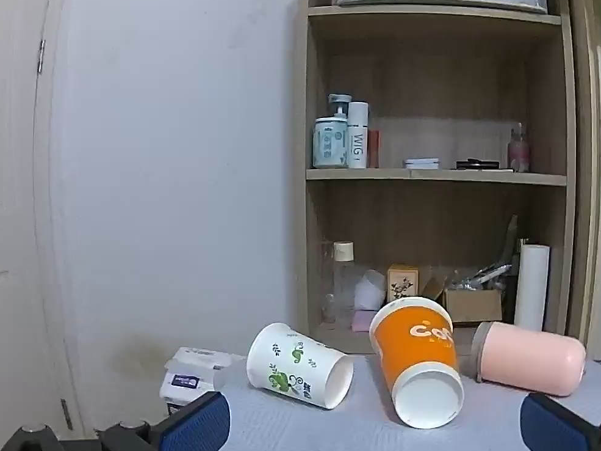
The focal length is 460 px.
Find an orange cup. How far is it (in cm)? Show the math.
Pixel: (410, 333)
Edges: (384, 374), (455, 351)
Span in the image = sqrt((455 - 384)^2 + (374 - 351)^2) = 75 px
Physical span: about 7.1 cm
Distance = focal length * physical span / span in the image = 460 * 7.1 / 75 = 43.5 cm
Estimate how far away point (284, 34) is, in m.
1.065
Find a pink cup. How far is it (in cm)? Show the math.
Pixel: (508, 355)
Edges: (522, 388), (533, 331)
Span in the image = sqrt((533 - 522)^2 + (388 - 331)^2) = 58 px
Physical span: about 6.1 cm
Distance = focal length * physical span / span in the image = 460 * 6.1 / 58 = 48.4 cm
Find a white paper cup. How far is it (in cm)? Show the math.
Pixel: (288, 363)
Edges: (250, 348), (351, 382)
Span in the image = sqrt((351 - 250)^2 + (382 - 348)^2) = 107 px
Physical span: about 10.4 cm
Distance = focal length * physical span / span in the image = 460 * 10.4 / 107 = 44.7 cm
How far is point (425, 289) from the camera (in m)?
1.058
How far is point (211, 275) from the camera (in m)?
1.228
